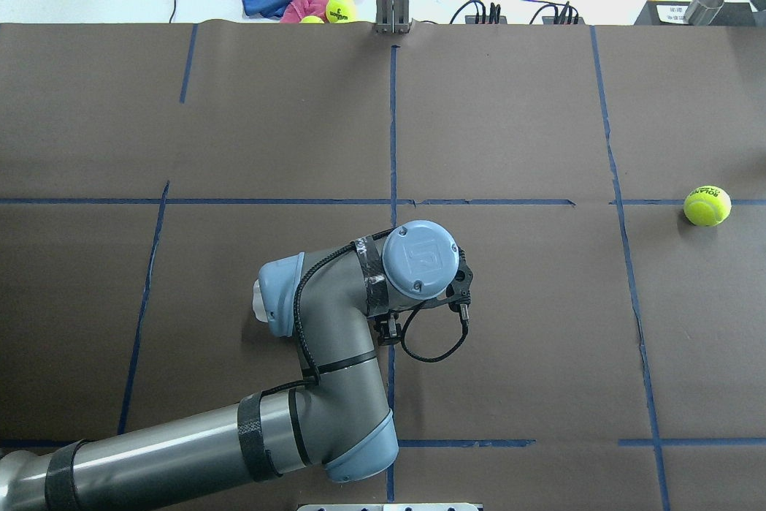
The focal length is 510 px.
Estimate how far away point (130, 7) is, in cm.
119.3
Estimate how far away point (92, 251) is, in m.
0.858
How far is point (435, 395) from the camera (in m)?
0.783
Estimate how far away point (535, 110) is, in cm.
97.2
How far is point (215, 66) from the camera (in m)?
0.989
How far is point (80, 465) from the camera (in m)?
0.453
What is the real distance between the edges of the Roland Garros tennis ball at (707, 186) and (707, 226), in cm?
6.6
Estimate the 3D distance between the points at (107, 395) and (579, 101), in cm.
95.7
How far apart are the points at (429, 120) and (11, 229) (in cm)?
75.3
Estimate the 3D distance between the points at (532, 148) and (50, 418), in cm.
90.1
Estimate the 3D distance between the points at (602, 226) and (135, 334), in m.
0.797
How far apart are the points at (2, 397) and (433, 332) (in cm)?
65.9
